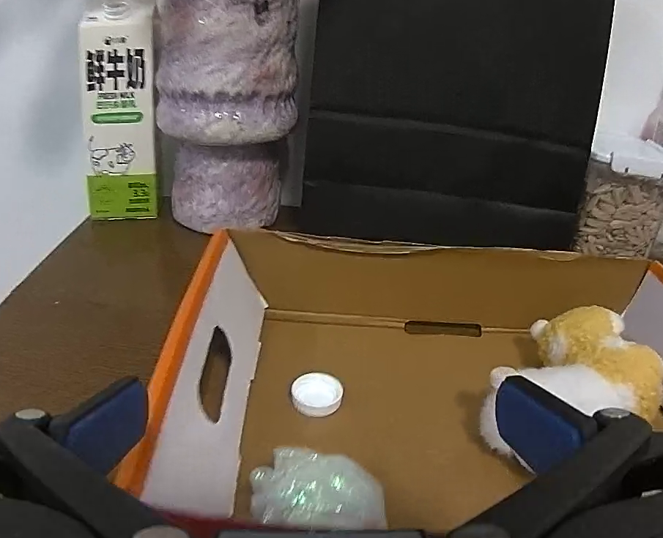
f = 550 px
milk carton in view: Yes.
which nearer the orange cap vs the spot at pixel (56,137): Not in the image.
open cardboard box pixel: (239,334)
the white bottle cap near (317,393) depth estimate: 322mm.
